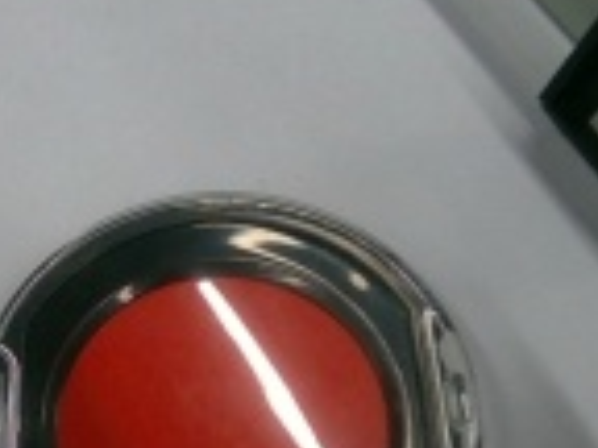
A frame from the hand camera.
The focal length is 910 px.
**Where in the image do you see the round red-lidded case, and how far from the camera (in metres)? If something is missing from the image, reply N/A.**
(226, 437), 0.108 m

